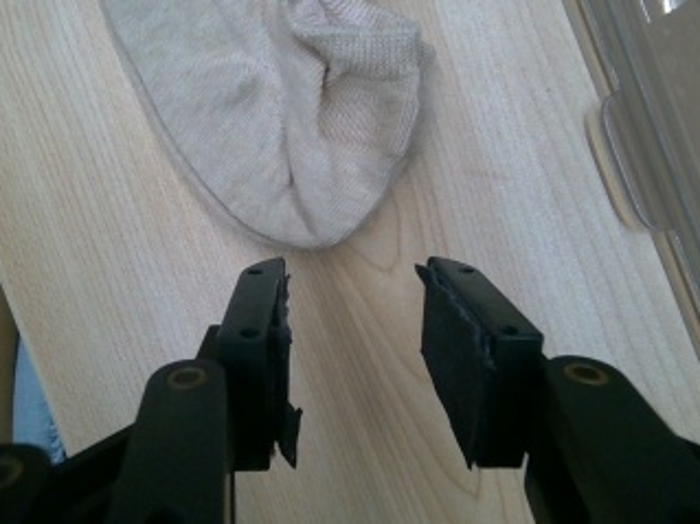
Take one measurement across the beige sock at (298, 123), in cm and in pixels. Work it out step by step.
Physical size ≈ 7.9 cm
Opposite edges: (156, 123), (413, 123)
Apparent size = 413 - 156 = 257 px
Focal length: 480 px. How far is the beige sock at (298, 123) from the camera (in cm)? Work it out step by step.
Depth = focal length * physical size / apparent size = 480 * 7.9 / 257 = 14.8 cm
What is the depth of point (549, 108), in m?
0.14
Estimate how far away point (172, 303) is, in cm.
15.1
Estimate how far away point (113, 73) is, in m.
0.15
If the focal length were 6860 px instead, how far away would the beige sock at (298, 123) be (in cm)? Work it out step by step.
Depth = focal length * physical size / apparent size = 6860 * 7.9 / 257 = 210.9 cm
